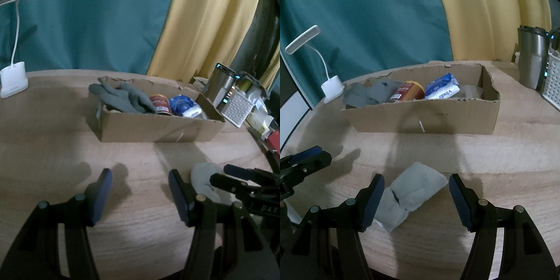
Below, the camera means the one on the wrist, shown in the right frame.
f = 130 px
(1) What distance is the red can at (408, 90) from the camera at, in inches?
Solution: It's 8.2in away.
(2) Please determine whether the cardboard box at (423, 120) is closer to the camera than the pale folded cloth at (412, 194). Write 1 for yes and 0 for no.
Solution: 0
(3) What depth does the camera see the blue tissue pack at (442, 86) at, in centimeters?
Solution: Around 19.1cm.
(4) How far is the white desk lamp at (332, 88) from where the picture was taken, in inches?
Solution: 17.1in or so.
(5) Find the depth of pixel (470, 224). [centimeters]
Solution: The depth is 6.2cm.
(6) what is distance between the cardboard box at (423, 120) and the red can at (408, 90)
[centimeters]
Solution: Just about 6.3cm.
